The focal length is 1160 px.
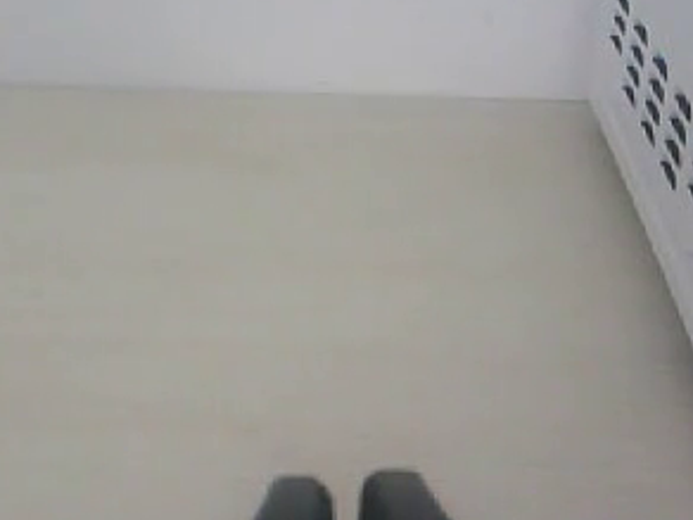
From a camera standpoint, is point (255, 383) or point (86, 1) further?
point (86, 1)

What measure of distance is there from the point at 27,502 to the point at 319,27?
32.1 cm

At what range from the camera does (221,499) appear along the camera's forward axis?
380 millimetres

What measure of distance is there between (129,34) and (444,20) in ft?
0.54

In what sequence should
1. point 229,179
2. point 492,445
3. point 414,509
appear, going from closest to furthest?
point 414,509 < point 492,445 < point 229,179

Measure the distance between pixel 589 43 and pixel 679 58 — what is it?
6.70 inches

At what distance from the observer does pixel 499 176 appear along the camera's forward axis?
58.2 cm

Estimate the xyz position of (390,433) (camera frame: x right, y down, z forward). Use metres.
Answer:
(0.016, 0.061, 0.411)

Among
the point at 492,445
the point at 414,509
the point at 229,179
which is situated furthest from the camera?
the point at 229,179

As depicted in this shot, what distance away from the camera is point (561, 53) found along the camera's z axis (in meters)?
0.62

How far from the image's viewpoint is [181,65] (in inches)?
24.74

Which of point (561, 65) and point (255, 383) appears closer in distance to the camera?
point (255, 383)

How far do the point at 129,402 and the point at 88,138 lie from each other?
22.5cm

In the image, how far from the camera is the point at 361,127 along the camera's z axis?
2.061 feet

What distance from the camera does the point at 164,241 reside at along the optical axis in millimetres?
521

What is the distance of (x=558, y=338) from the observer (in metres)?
0.46

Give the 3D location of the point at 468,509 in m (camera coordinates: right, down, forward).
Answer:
(0.040, 0.081, 0.380)

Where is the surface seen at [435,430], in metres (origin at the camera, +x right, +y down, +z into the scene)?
(0.032, 0.061, 0.413)

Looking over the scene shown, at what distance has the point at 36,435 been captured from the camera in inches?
15.98

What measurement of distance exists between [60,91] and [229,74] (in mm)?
100

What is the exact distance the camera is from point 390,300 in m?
0.48

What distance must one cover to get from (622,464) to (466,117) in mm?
283
